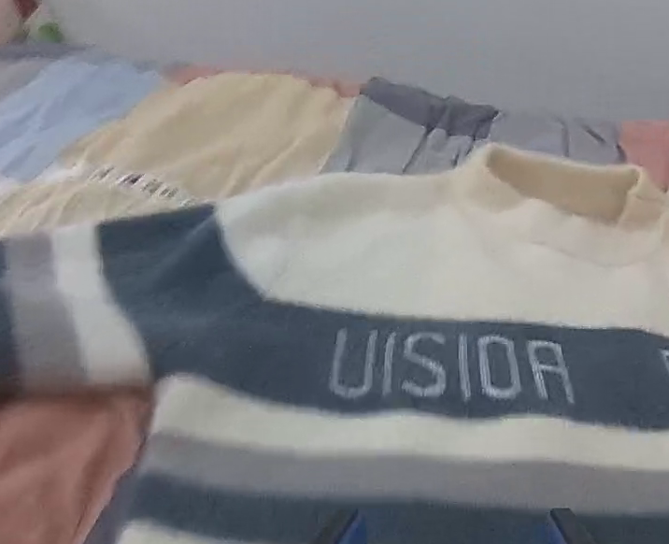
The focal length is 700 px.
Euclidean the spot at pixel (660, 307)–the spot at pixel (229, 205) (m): 0.31
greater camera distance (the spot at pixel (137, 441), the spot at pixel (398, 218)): spot at pixel (398, 218)
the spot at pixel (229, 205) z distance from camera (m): 0.50
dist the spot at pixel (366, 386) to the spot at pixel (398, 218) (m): 0.20
